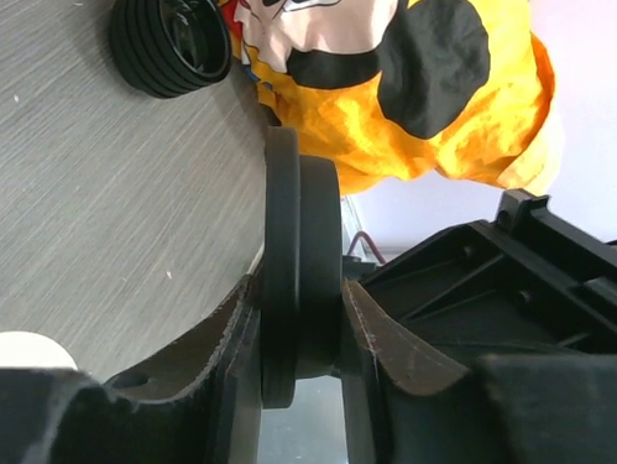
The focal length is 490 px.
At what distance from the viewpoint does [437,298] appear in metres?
0.17

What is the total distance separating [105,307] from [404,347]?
34.7cm

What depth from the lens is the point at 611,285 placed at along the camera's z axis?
16.1cm

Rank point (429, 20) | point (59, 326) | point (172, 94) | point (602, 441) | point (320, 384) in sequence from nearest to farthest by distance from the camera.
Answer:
1. point (602, 441)
2. point (59, 326)
3. point (172, 94)
4. point (429, 20)
5. point (320, 384)

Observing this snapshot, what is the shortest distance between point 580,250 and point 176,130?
37.9 cm

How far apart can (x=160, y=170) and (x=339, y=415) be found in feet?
1.80

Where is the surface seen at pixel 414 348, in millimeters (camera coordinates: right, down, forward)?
(19, 21, 87)

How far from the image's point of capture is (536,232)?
0.19 meters

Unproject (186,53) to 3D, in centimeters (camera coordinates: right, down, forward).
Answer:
(-10.0, -14.6, 39.4)

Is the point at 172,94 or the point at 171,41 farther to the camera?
the point at 172,94

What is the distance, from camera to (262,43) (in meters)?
0.49

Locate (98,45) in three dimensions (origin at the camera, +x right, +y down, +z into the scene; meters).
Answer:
(-0.166, -0.147, 0.378)

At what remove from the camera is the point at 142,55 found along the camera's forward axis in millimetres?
365

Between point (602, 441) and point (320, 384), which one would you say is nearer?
point (602, 441)

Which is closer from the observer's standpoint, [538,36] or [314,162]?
[314,162]

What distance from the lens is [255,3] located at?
45.7 centimetres

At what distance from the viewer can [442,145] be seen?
1.824 feet

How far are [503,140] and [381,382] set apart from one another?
56.3cm

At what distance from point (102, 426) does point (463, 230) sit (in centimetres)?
17.6

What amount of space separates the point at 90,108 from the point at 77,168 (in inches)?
1.97

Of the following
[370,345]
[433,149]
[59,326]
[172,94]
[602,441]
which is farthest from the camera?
[433,149]

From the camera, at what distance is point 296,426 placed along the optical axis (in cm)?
67.1

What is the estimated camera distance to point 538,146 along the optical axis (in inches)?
22.72
